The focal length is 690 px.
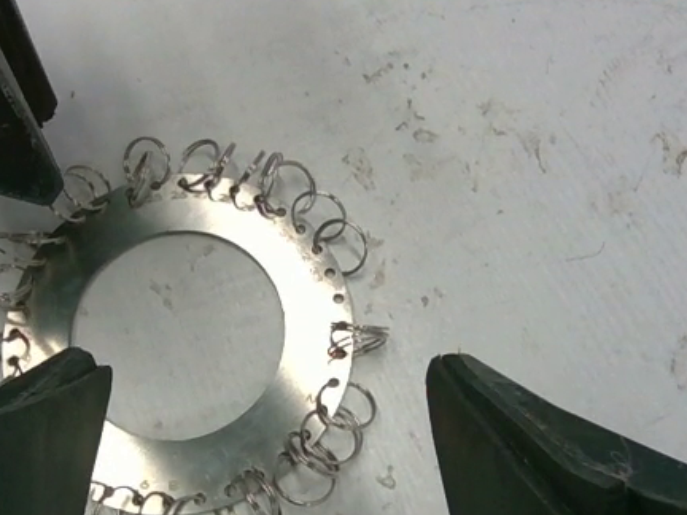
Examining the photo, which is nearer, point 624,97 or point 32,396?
point 32,396

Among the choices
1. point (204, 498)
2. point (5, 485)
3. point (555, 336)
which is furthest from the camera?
point (555, 336)

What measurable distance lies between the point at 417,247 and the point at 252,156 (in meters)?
0.08

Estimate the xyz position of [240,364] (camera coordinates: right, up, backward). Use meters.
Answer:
(-0.040, -0.042, -0.267)

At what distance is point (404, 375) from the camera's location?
0.878ft

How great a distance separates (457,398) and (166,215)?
193 mm

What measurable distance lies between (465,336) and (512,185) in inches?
2.79

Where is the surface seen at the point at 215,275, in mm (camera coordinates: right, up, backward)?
(-53, -8, -281)

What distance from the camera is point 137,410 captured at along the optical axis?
25.9 centimetres

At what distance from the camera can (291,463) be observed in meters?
0.25

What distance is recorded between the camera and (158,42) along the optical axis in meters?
0.33

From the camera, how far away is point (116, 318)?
27.3cm

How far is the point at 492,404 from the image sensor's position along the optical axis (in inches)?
4.37

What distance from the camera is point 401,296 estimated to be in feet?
0.92

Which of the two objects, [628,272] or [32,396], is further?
[628,272]

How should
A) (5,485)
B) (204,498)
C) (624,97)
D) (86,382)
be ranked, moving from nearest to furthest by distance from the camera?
1. (5,485)
2. (86,382)
3. (204,498)
4. (624,97)

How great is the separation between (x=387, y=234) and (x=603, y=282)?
0.09m

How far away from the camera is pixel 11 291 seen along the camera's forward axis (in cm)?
27.6

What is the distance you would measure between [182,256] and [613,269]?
175mm

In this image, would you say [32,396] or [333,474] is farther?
[333,474]

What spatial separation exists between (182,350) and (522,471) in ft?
0.63

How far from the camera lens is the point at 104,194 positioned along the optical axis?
293mm

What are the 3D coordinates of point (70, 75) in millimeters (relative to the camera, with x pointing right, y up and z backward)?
(-129, 86, -317)
